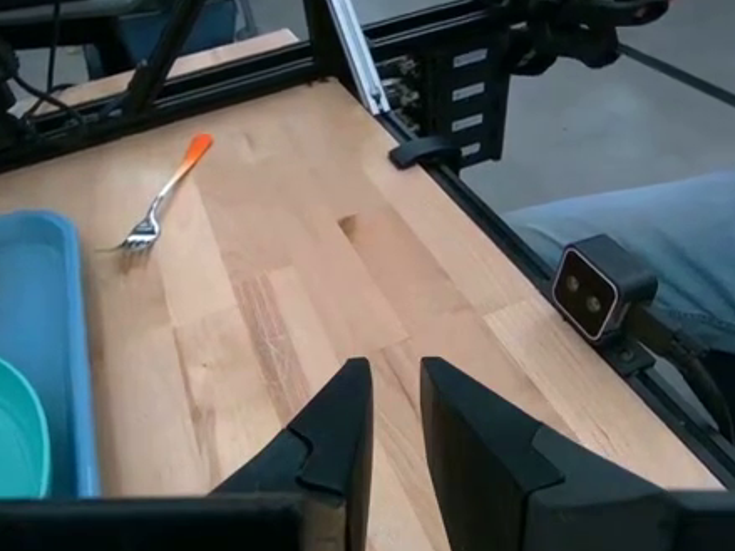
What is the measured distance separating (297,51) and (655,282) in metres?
0.475

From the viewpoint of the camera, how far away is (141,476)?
28.3cm

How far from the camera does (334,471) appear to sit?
0.205 feet

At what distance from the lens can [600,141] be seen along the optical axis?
1.850 m

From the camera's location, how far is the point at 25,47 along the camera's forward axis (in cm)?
68.7

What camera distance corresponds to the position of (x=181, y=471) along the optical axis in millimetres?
284

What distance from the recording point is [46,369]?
0.345 meters

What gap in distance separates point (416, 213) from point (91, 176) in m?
0.316

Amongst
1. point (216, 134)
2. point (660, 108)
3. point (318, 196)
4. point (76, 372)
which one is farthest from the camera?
point (660, 108)

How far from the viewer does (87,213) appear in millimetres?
462

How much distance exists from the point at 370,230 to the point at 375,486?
0.652 ft

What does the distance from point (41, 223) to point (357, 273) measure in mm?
278

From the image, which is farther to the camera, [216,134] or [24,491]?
[216,134]

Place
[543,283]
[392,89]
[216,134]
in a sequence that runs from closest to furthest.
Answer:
1. [543,283]
2. [216,134]
3. [392,89]

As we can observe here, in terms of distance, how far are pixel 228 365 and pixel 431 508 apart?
0.483ft

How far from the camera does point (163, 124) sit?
1.836 feet

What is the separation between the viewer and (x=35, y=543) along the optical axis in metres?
0.035

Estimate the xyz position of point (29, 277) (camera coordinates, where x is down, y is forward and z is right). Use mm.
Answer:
(1, 413, -268)

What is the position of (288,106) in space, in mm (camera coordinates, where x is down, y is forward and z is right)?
(-177, 564, -83)

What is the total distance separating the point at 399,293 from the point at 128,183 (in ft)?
0.950

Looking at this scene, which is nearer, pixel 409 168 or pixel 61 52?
pixel 409 168

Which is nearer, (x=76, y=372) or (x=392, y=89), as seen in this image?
(x=76, y=372)

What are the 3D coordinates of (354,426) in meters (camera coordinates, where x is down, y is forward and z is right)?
(0.021, 0.075, -0.002)
